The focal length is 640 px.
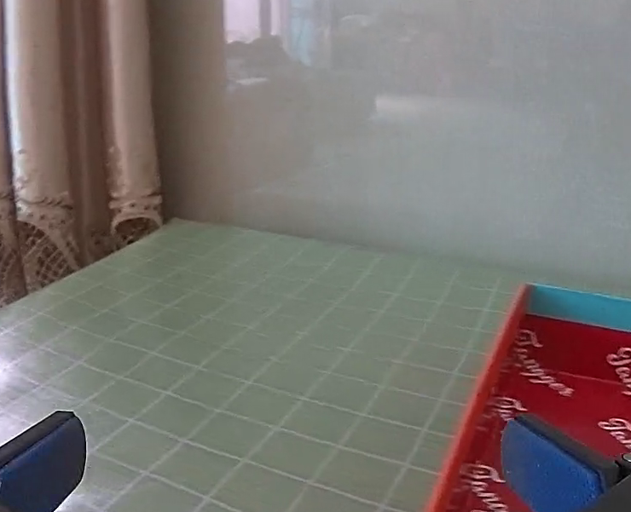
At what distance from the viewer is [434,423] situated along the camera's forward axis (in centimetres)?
34.1

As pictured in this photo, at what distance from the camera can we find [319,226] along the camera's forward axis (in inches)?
26.50

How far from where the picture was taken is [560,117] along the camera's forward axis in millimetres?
534

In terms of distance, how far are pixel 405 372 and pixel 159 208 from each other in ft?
1.380

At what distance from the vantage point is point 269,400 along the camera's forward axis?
36.1cm

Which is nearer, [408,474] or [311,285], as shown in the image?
[408,474]

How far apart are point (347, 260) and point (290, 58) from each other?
0.222 meters

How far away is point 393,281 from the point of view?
527mm

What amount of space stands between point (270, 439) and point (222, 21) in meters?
0.486

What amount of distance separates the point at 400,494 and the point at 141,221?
0.503 metres

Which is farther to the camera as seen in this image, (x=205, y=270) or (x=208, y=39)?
(x=208, y=39)

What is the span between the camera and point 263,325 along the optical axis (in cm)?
45.1

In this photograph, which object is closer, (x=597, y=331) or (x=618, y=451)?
(x=618, y=451)

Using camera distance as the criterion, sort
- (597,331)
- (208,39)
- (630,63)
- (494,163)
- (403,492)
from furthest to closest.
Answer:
1. (208,39)
2. (494,163)
3. (630,63)
4. (597,331)
5. (403,492)

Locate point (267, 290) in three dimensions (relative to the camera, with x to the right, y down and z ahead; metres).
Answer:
(-0.039, 0.028, 0.510)

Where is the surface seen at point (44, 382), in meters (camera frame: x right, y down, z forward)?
(-0.168, 0.079, 0.365)

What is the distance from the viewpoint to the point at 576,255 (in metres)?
0.561

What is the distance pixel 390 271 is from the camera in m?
0.549

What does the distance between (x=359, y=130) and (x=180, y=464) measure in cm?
41.0

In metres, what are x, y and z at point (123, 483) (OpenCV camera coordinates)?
(-0.092, 0.110, 0.284)

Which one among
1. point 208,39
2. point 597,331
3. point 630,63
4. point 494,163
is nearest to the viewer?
point 597,331

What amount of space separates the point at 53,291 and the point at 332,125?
1.037 feet

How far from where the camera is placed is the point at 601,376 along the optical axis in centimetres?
37.3
